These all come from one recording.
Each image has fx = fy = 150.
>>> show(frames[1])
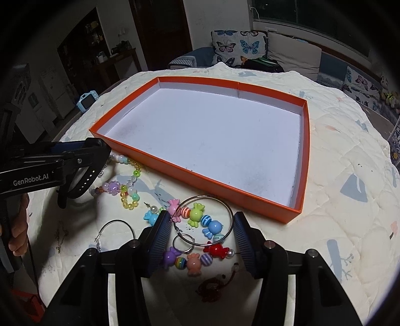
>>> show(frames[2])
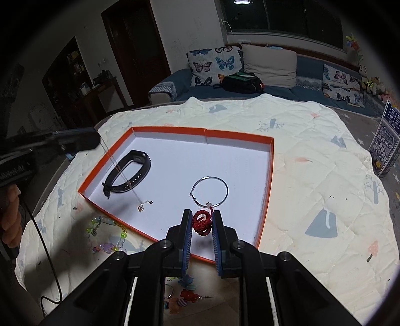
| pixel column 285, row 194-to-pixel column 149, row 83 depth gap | 183.8 centimeters |
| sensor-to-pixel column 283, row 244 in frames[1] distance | 10.4 centimeters |
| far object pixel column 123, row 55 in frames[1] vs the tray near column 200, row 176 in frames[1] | pixel column 123, row 55 in frames[1] |
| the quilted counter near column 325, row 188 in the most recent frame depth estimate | 16.4 centimeters |
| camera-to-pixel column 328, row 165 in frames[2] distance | 18.5 centimeters |
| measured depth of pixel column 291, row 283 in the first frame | 8.2 centimeters |
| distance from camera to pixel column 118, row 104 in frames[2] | 237.9 centimeters |
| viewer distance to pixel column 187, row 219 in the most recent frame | 10.3 centimeters |
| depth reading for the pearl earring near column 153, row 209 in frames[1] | 13.9 centimeters |
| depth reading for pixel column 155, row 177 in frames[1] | 16.4 centimeters |
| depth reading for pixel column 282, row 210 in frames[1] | 10.1 centimeters |
